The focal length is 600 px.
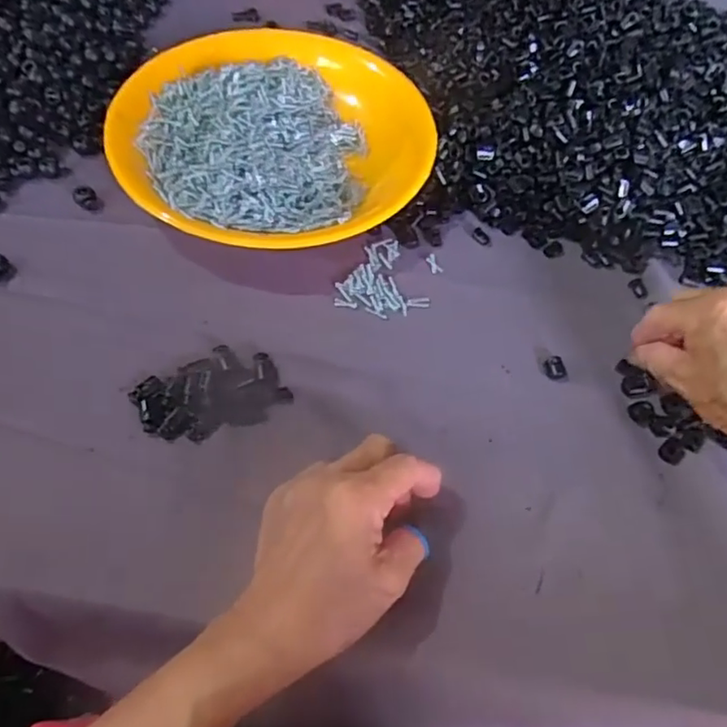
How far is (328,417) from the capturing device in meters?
0.379

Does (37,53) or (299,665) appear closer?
(299,665)

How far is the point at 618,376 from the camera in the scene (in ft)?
1.344

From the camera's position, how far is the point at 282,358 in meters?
0.395

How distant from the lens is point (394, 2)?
0.615m

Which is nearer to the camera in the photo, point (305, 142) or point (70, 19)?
point (305, 142)

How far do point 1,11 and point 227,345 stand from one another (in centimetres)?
36.3

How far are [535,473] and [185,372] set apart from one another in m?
0.233

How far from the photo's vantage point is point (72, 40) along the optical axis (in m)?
0.521

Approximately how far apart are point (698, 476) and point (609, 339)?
4.19 inches

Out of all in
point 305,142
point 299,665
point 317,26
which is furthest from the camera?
point 317,26

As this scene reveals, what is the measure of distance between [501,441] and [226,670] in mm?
210

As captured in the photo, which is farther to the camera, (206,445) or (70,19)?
(70,19)

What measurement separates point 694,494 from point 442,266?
0.743 ft

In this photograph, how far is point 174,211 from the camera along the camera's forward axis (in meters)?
0.410

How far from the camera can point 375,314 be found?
1.383ft

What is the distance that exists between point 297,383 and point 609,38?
0.409m

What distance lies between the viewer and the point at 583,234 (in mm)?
470

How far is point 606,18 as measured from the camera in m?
0.526

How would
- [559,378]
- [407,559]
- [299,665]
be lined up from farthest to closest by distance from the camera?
[559,378]
[407,559]
[299,665]

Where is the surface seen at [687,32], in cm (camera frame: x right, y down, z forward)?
(28.5, -29.0, 52.8)

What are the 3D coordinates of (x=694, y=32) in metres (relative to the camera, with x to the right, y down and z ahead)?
(0.292, -0.293, 0.531)

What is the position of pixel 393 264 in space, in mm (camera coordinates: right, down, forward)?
(23, -73, 447)
